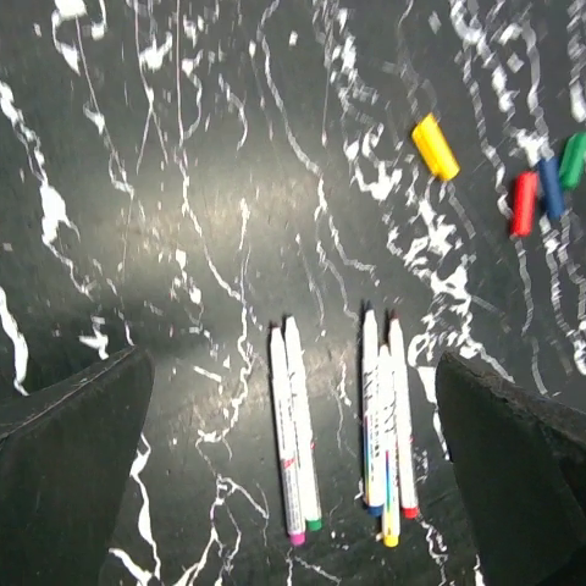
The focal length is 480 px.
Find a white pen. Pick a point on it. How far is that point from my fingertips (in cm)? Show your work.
Where the fingertips would meet: at (290, 357), depth ≈ 14.9 cm
White pen: at (307, 473), depth ≈ 28.1 cm
Forward = object depth − fingertip depth = 28.1 − 14.9 = 13.2 cm
Right of the fingertips ≈ 0.8 cm
Down from the fingertips ≈ 8.5 cm
Straight-line distance = √(forward² + right² + down²) = √(13.2² + 0.8² + 8.5²) = 15.7 cm
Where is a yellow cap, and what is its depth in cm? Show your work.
Pixel: (429, 137)
Edges: (420, 122), (449, 179)
Size in pixels = √((449 − 420)² + (179 − 122)²) = 64 px
Actual size ≈ 4.0 cm
Distance = focal length × actual size ÷ size in pixels = 480 × 4.0 ÷ 64 = 30.0 cm
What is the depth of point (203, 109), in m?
0.266
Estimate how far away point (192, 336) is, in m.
0.267
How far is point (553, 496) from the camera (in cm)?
7.9
